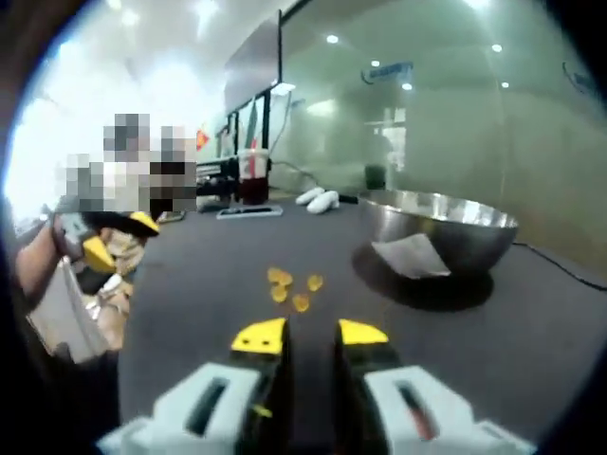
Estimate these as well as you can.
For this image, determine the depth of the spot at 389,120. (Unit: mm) I'd estimate 603 millimetres.
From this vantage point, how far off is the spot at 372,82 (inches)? I'd estimate 24 inches.
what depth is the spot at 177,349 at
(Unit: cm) It's about 10 centimetres away.
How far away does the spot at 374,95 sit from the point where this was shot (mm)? Estimated at 615 millimetres.
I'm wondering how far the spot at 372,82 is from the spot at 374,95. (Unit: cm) Just about 6 centimetres.
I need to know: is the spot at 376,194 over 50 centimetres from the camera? No.
